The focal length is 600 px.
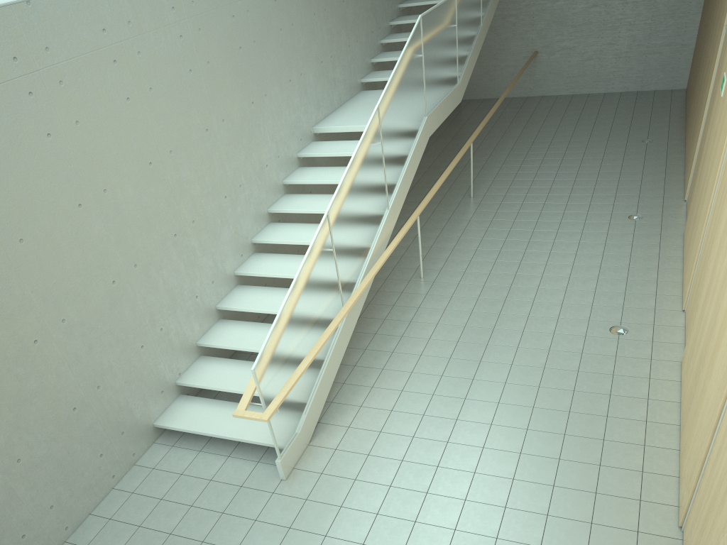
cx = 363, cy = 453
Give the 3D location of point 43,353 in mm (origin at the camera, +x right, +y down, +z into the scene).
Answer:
(-2465, -765, 4648)

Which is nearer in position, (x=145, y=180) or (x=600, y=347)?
(x=145, y=180)

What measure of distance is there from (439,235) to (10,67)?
5.78 metres

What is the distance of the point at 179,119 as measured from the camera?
562 centimetres

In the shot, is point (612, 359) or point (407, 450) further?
point (612, 359)

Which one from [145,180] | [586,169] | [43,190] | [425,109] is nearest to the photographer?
[43,190]

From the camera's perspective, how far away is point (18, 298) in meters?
4.38

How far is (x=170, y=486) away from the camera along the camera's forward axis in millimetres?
5471

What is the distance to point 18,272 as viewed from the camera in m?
4.35

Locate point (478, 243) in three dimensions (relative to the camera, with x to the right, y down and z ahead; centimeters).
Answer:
(159, -290, 832)

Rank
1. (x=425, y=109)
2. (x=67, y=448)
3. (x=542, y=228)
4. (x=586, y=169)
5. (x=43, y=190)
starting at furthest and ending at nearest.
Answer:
1. (x=586, y=169)
2. (x=542, y=228)
3. (x=425, y=109)
4. (x=67, y=448)
5. (x=43, y=190)

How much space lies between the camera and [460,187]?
32.6 ft

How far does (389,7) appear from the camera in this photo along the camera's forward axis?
9.53m

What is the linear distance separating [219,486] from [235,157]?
3.65m

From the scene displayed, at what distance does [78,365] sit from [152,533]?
1.52 m

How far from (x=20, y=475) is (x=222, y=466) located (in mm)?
1631

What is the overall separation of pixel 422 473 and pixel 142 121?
12.7 feet

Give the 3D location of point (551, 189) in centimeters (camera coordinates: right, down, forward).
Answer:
(292, -411, 939)

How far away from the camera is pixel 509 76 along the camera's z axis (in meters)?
13.3

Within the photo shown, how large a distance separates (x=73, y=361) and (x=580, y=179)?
26.9 ft

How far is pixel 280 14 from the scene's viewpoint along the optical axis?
6.83 m

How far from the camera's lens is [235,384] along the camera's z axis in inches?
234

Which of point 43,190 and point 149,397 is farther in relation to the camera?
point 149,397
